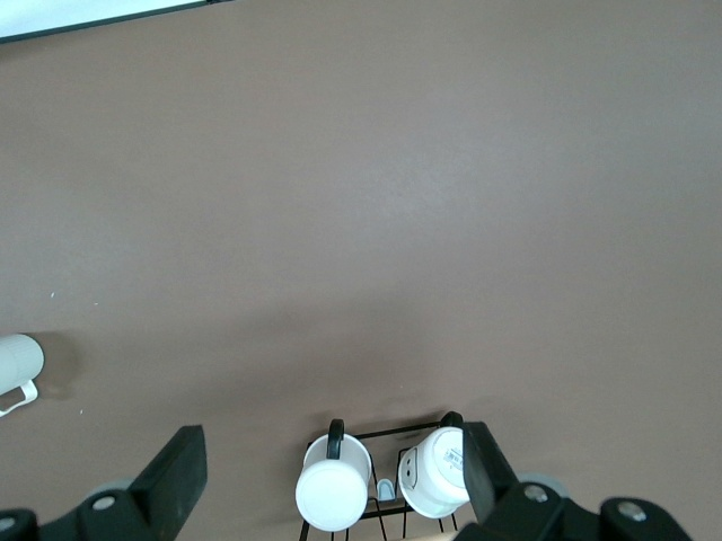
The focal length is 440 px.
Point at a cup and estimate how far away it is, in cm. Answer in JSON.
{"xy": [332, 489], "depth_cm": 51.1}
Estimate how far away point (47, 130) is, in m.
0.632
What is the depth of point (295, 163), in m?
0.632
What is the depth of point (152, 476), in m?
0.116
